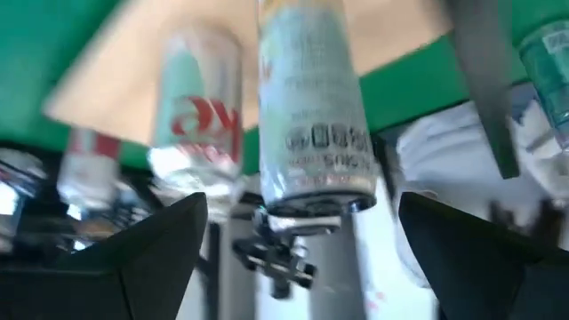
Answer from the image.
From the lens, the pale can at pixel <311, 116> is about 140 mm away.
Looking through the camera, the point at <91, 108> is about 335 mm away.
Seen from the camera, the point at <474, 248> lies at a depth of 72 mm.
Comparing the point at <18, 297> with the point at <407, 109>, the object at greater depth is the point at <407, 109>.
Seen from the camera, the point at <386, 89> lies at a depth of 407 mm.
The actual distance between the pale can at pixel <311, 116> and the point at <91, 108> is close to 309 mm.
Looking through the camera, the point at <220, 44> is about 224 mm away.
